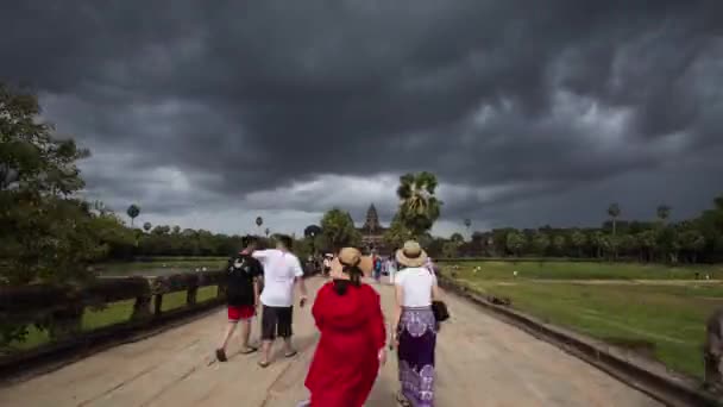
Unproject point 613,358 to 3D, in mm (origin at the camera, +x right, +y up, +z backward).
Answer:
(3302, -2038, -7414)

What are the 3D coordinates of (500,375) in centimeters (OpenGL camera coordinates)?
(179, -222, -730)

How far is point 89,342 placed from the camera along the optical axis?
7852 mm

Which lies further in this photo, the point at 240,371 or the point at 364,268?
the point at 240,371

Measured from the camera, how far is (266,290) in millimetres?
8141

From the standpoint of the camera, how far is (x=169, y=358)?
7.83m

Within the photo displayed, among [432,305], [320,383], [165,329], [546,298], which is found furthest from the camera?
[546,298]

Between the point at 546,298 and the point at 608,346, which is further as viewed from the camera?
the point at 546,298

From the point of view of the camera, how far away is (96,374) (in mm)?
6672

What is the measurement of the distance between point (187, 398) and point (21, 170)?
160 inches

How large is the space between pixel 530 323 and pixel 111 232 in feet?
27.1

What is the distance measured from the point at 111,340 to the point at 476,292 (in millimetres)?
13699

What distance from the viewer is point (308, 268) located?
3822cm

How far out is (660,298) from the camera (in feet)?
76.7

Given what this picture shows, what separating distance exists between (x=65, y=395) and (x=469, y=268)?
6134 centimetres

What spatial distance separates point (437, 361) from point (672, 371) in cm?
318

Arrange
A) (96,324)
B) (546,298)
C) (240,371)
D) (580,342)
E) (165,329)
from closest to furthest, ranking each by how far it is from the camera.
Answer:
(240,371)
(580,342)
(165,329)
(96,324)
(546,298)

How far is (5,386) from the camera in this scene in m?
5.89

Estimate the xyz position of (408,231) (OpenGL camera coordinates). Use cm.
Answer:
(594, -354, -7144)

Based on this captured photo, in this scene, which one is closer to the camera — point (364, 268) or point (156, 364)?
point (364, 268)

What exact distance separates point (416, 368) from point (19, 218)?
5.57 metres

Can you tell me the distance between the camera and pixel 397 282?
578 cm

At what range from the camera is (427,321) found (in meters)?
5.66
